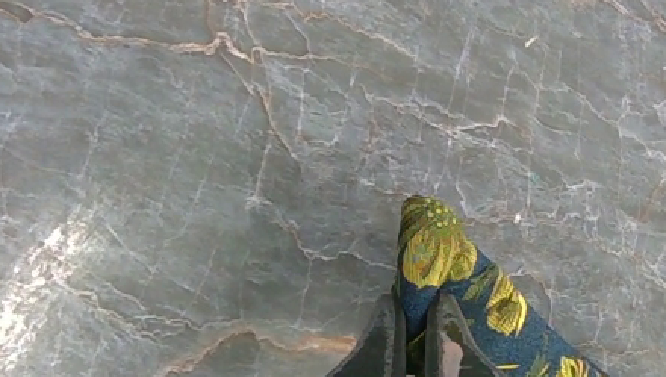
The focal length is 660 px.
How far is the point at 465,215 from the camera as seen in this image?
0.240 meters

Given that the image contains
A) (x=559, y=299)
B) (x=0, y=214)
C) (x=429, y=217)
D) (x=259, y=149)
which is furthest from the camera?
(x=559, y=299)

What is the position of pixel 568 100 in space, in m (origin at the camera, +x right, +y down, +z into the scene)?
(0.097, -0.036, 0.260)

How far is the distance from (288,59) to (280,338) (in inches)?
3.70

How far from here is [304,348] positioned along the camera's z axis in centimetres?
21.8

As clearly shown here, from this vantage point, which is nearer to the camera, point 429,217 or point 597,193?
point 429,217

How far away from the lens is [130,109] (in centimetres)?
21.5

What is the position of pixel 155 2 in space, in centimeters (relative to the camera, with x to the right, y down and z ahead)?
(-5.5, -5.9, 22.1)

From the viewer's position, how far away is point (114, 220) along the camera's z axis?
0.685 feet

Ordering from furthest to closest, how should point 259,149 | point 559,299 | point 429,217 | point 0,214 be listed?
point 559,299, point 259,149, point 0,214, point 429,217

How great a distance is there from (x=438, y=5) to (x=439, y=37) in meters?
0.013

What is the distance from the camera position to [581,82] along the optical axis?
263mm

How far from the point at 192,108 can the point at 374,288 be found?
8.5 centimetres

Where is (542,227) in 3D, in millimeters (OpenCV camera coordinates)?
(83, 15, 249)

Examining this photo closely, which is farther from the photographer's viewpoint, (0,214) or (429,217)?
(0,214)

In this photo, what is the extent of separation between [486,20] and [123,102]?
0.136 meters

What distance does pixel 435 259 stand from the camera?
15.5 cm

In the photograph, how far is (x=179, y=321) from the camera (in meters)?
0.209

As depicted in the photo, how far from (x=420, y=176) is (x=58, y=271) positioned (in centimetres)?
12.1

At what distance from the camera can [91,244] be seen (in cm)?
20.6

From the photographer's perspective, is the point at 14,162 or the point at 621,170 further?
the point at 621,170

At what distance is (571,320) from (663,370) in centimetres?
5.2

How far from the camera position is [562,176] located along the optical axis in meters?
0.254
